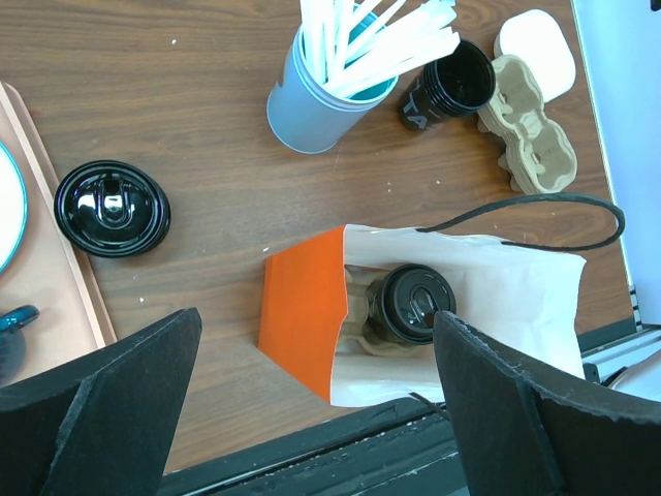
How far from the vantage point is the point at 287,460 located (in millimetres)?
488

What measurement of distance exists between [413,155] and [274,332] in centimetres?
33.7

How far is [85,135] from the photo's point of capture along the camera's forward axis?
17.36 inches

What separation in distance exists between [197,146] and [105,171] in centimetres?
13.7

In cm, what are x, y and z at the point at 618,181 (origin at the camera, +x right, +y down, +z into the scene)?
(54.6, -13.6, 77.4)

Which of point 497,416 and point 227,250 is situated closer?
point 497,416

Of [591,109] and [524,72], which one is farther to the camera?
[591,109]

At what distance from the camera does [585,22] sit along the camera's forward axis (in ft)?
2.59

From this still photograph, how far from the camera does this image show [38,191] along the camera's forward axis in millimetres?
405

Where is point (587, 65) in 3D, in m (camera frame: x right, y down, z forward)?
(0.474, -0.352, 0.755)

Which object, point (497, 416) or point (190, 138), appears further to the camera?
point (190, 138)

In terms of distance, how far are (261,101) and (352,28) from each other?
0.524ft

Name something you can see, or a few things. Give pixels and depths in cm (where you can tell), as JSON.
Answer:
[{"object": "orange bag", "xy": [301, 314], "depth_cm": 31.8}, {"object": "counter", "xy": [207, 62], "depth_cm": 49.5}, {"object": "lidless black cup", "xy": [449, 88]}, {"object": "takeout coffee", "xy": [411, 303], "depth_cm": 42.5}, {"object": "all-black lidded cup", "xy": [112, 207], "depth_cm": 37.5}, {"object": "blue straw holder", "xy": [306, 107], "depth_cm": 42.2}]

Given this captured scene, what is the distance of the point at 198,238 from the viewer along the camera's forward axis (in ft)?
1.56

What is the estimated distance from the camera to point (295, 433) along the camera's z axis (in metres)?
0.49

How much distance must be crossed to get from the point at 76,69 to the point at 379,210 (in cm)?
39.6

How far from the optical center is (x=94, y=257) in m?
0.43

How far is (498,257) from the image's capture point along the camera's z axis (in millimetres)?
365
